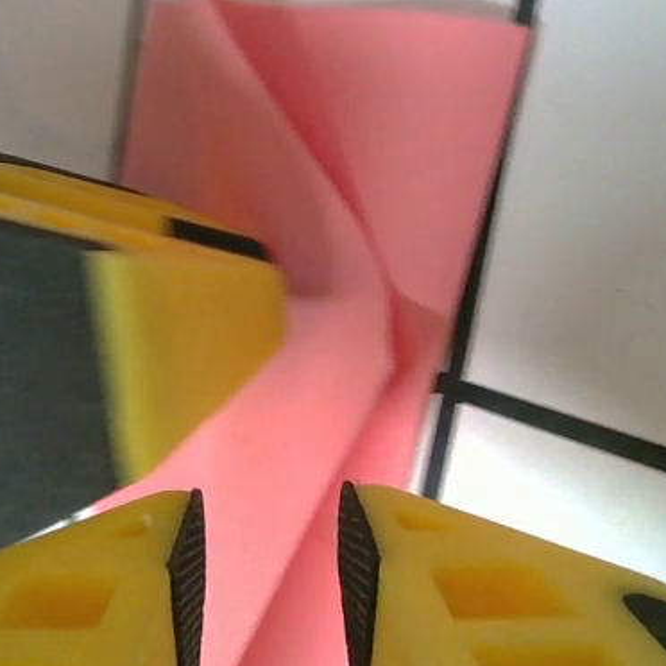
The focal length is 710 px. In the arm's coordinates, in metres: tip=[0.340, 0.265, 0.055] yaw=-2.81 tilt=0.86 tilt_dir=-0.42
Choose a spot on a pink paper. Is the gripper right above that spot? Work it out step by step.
Pink paper: pixel (339, 131)
Going straight down, the gripper lands at: (428, 469)
Error right in the picture: about -0.015 m
Error up in the picture: about 0.064 m
Picture right, in the arm's axes = (cos(yaw), sin(yaw)) = (cos(-2.81), sin(-2.81)) = (-0.946, -0.326)
Picture up, in the arm's axes = (-sin(yaw), cos(yaw)) = (0.326, -0.946)
Move = error right * picture right + error up * picture up = -0.015 * (-0.946, -0.326) + 0.064 * (0.326, -0.946) = (0.035, -0.056) m
New position = tip + move = (0.340, 0.265) + (0.035, -0.056) = (0.375, 0.209) m
Distance to move = sqrt(0.035^2 + (-0.056)^2) = 0.066 m
Lined up (within 0.02 m)? 0.066 >= 0.02, so no
